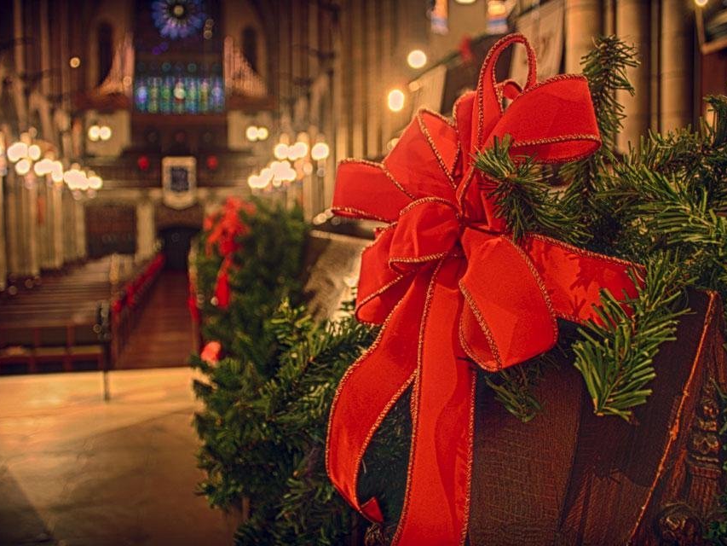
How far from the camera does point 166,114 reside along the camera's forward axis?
122 ft

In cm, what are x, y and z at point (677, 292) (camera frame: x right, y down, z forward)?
(32, 2, 76)

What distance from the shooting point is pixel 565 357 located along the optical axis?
0.84m

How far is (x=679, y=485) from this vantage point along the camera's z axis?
80 centimetres

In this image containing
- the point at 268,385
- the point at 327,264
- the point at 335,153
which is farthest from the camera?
the point at 335,153

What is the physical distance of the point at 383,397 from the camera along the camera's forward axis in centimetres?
88

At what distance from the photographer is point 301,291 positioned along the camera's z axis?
101 inches

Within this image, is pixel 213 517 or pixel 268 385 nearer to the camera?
pixel 268 385

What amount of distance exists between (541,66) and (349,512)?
5.97 meters

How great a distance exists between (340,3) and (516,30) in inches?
551

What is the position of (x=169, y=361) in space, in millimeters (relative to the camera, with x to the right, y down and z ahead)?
(-3197, 1451, 12487)

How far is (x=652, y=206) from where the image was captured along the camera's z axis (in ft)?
2.75

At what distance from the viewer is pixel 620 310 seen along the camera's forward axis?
2.49 feet

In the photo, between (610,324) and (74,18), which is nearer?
(610,324)

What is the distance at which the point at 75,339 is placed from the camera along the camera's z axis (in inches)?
492

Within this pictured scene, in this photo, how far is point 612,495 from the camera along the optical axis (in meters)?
0.81

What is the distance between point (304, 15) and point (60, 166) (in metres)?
11.0

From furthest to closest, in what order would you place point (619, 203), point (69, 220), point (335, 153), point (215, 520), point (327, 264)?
point (69, 220) → point (335, 153) → point (215, 520) → point (327, 264) → point (619, 203)

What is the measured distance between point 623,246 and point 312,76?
1052 inches

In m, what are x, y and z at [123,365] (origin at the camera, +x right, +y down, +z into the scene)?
(-3.87, 1.49, 12.23)

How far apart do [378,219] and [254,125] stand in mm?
37178

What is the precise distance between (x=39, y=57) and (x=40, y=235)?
8.05 m
